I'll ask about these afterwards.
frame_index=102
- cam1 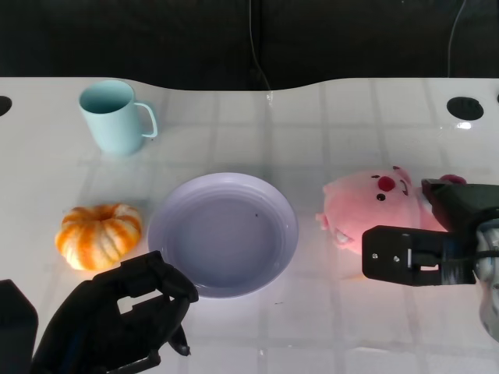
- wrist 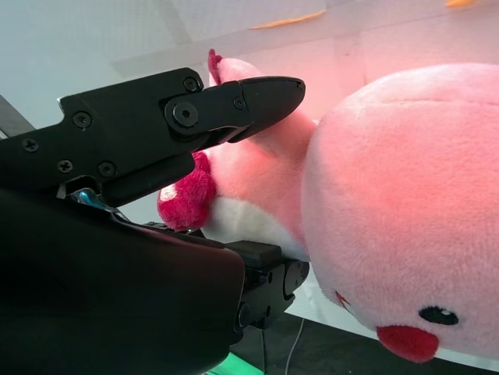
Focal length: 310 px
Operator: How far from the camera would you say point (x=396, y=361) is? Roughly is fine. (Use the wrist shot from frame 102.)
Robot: 666 millimeters
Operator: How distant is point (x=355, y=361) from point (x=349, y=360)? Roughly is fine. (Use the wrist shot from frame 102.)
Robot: 15 millimeters
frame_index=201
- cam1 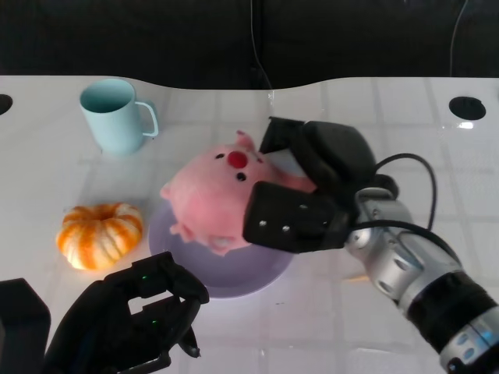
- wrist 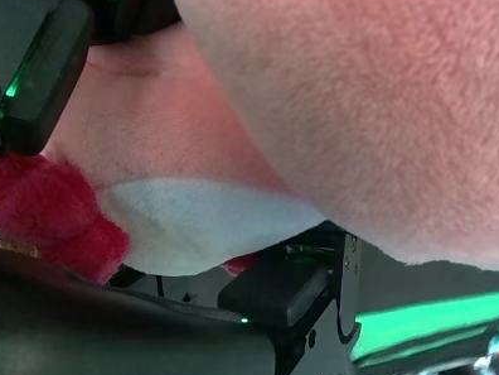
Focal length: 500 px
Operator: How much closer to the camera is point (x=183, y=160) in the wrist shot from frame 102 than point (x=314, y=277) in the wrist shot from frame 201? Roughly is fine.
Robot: 42 millimeters
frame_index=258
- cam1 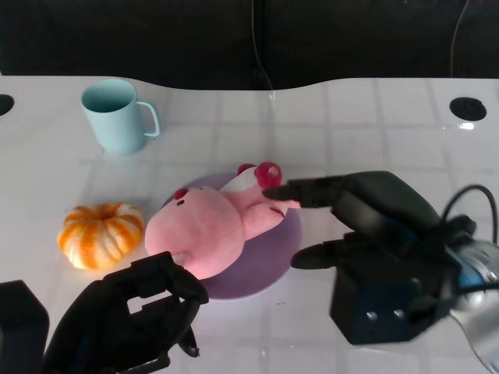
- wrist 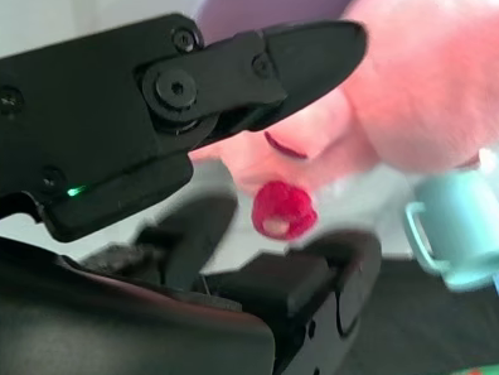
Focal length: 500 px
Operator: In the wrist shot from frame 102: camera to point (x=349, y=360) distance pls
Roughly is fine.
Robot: 713 millimeters
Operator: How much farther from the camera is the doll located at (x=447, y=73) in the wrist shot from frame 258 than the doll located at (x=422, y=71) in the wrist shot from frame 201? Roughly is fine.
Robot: 139 millimeters
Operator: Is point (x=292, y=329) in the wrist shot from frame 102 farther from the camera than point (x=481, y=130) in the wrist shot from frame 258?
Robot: Yes
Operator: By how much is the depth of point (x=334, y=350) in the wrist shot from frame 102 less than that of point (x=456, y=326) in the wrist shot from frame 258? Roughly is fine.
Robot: 194 millimeters
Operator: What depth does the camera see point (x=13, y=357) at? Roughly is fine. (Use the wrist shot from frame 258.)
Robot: 56 millimeters
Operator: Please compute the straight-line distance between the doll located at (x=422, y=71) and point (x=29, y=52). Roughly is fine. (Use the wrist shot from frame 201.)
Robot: 57 millimeters
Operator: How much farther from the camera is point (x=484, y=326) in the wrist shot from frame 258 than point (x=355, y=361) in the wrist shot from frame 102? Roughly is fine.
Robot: 241 millimeters
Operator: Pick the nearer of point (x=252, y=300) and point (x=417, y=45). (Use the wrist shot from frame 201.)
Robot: Point (x=417, y=45)
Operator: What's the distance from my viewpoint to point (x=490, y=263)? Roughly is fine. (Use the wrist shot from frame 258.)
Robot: 429 millimeters
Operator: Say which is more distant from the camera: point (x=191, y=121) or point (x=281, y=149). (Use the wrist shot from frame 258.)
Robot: Point (x=281, y=149)
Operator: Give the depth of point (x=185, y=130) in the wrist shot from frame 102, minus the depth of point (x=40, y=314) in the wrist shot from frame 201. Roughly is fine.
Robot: 22 millimeters
